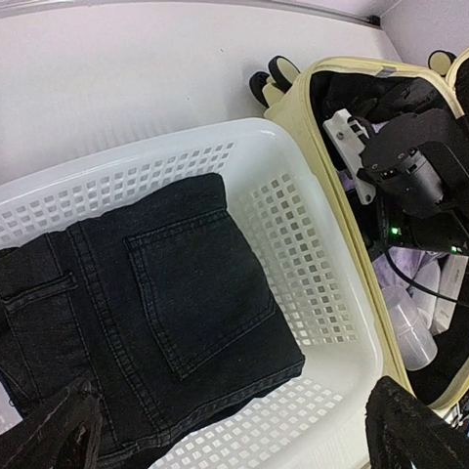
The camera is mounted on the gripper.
To get to the basket near [278, 207], must the jeans near [146, 300] move right or left in the picture?
right
Is 17cm of forward travel enough to carry the fingertips beyond the point where they line up with the basket near [278, 207]?
no
Against the basket near [278, 207], is the jeans near [146, 300] down or up in the picture?
down
